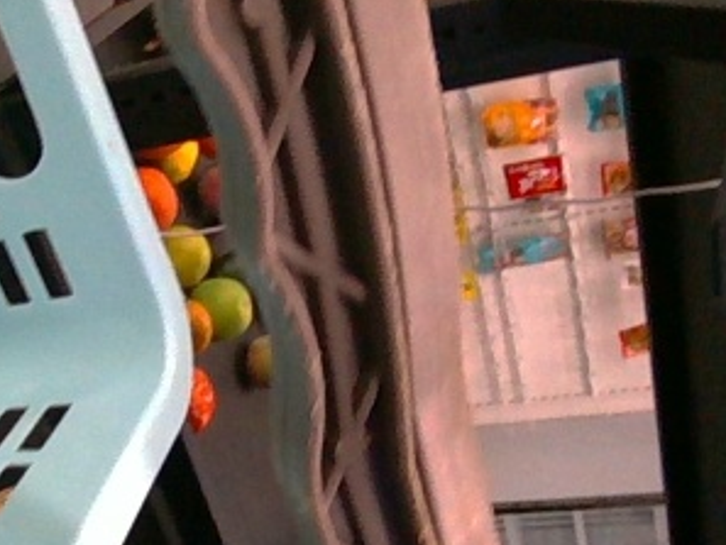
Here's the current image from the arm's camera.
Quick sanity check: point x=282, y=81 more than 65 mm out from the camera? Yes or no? Yes.
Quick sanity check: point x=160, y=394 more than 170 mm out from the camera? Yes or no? Yes.
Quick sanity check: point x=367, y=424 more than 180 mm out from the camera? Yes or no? No.
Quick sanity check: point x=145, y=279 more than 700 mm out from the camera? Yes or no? No.
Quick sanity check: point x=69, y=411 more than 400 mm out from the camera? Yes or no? No.
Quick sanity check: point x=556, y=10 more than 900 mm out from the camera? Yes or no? No.
